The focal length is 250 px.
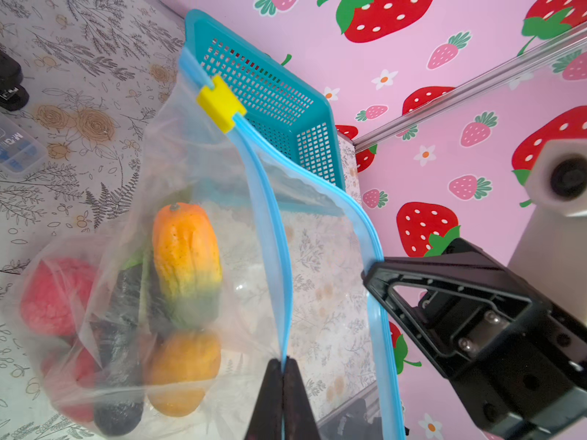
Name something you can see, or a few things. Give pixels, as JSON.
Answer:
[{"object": "zipper", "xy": [272, 228]}]

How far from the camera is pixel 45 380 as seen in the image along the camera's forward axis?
226mm

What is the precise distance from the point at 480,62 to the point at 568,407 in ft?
2.620

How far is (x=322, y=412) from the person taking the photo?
513 mm

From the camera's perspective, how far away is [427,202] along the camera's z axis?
776mm

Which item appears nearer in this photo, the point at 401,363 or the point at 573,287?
the point at 573,287

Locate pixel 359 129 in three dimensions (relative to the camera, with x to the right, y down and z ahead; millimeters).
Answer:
(227, -293, 883)

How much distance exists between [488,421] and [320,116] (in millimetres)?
565

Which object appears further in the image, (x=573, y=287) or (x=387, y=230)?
(x=387, y=230)

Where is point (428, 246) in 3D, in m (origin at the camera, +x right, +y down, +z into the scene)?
(0.405, 0.076, 0.756)

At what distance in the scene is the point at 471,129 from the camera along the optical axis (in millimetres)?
728

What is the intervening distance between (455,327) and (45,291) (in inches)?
13.76

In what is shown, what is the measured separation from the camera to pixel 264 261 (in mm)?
109

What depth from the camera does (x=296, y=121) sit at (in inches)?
23.78

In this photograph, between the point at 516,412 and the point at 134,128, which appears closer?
the point at 516,412

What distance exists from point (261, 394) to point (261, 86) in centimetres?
50.8

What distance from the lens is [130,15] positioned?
387 millimetres

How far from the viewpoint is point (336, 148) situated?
0.569m
